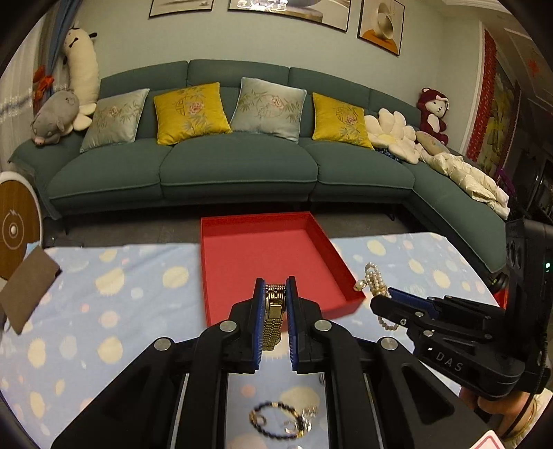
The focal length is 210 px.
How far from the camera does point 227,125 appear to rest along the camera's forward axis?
1.092 metres

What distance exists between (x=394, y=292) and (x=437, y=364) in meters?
0.092

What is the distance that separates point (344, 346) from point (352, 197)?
1097 mm

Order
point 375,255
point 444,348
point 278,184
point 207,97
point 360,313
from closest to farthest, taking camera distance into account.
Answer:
point 444,348 → point 360,313 → point 375,255 → point 278,184 → point 207,97

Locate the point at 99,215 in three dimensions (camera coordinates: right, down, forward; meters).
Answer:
(-1.119, -0.103, 0.996)

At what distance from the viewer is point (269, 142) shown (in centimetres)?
103.1

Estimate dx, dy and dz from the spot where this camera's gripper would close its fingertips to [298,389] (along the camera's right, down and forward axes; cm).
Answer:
(2.7, 17.4, 9.7)

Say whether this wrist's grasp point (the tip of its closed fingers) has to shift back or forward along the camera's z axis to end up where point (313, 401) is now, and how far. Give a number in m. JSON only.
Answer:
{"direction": "forward", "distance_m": 0.084}

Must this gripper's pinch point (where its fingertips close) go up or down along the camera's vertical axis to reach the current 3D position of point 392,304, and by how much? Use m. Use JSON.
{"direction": "down", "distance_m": 0.024}

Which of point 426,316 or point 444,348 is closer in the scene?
point 444,348

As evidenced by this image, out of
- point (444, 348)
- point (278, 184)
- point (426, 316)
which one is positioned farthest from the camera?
point (278, 184)

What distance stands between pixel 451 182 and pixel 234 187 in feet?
4.520

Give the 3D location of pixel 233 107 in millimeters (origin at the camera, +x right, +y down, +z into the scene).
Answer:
(-268, -758, 1132)

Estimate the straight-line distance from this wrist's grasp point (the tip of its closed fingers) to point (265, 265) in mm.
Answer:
272

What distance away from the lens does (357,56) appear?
124.0 cm

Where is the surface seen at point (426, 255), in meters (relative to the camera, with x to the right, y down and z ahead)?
(0.412, 0.064, 0.489)

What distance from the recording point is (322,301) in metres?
0.350

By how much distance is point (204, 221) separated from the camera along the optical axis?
0.407m

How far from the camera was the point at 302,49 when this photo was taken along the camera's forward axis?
1164mm

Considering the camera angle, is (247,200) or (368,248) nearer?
(368,248)

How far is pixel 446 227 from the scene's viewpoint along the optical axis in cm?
88.1

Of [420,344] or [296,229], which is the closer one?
[420,344]

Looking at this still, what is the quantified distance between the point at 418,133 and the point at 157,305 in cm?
214.8

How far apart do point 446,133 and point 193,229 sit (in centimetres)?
247.1

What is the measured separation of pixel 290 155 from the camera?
95.4 cm

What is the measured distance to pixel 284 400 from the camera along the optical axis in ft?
0.702

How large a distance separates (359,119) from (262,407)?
1.565m
